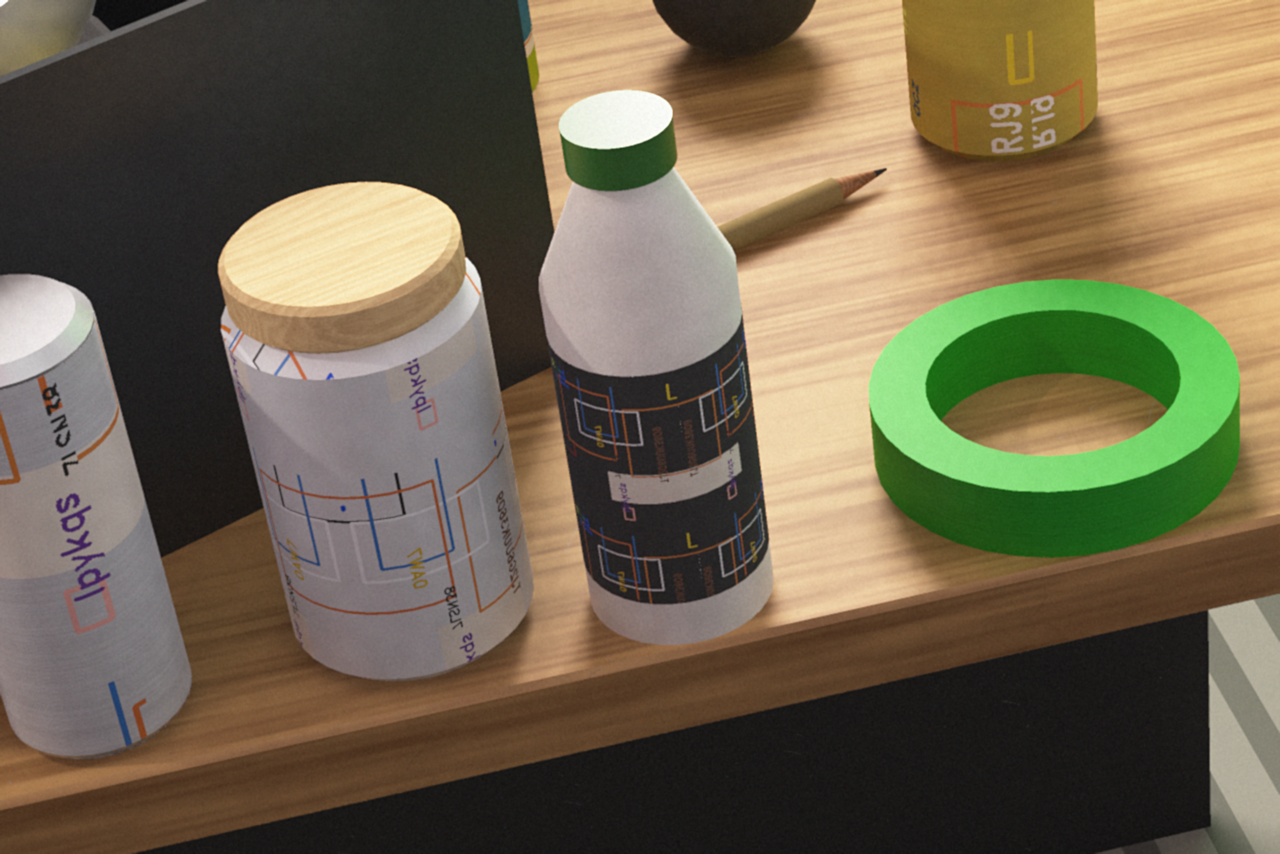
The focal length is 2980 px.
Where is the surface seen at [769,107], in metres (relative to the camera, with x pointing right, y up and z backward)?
(0.048, 0.117, -1.094)

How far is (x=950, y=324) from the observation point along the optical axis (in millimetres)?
922

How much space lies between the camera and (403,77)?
88.9 cm

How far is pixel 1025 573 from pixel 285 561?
0.212 meters

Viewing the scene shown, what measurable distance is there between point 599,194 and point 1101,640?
111.6cm

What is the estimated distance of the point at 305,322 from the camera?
2.549 ft

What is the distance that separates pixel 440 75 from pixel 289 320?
14.5 cm

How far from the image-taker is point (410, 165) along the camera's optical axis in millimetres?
904

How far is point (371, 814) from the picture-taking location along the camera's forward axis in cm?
180.0

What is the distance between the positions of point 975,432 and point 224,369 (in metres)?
0.230

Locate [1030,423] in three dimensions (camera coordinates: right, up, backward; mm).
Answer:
(120, 1, -916)

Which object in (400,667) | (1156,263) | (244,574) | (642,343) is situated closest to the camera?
(642,343)

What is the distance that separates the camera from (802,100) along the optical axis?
3.595 feet

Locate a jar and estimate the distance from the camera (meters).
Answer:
[376,429], 0.793 meters

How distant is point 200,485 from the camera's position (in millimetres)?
910

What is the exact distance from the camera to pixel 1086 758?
1893 millimetres

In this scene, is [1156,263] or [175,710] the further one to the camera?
[1156,263]

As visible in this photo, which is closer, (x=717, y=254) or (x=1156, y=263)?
(x=717, y=254)
